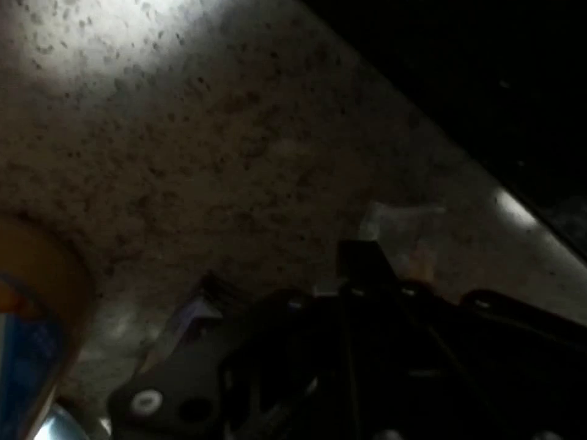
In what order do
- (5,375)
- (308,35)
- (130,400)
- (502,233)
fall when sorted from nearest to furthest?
(130,400)
(5,375)
(308,35)
(502,233)

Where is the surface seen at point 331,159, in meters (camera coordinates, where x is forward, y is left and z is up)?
(0.212, -0.018, 0.029)

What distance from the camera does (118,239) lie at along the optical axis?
229 mm

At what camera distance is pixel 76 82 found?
19.0 centimetres

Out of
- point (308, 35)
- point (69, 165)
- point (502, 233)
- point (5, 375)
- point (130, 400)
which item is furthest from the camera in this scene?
point (502, 233)

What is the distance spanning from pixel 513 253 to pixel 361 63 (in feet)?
0.429

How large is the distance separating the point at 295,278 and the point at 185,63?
12.3 centimetres

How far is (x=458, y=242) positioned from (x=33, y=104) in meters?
0.214

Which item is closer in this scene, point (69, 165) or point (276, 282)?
point (69, 165)

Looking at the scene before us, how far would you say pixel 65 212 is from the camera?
220 mm

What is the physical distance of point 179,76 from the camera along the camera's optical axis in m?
0.191

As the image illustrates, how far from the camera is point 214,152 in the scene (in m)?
0.208

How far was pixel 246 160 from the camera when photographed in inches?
8.30

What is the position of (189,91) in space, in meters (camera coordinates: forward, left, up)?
(0.194, 0.046, 0.056)

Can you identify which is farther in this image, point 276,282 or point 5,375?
point 276,282

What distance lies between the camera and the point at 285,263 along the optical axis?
24.0 centimetres

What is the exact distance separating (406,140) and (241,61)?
83 millimetres

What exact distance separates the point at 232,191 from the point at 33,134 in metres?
0.094

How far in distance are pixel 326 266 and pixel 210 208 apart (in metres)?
0.069

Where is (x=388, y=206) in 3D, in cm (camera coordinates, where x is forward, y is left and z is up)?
(22.5, -4.7, 0.7)

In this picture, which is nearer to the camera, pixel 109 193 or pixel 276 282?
pixel 109 193

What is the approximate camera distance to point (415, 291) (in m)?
0.129

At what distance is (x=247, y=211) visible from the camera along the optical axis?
224 mm
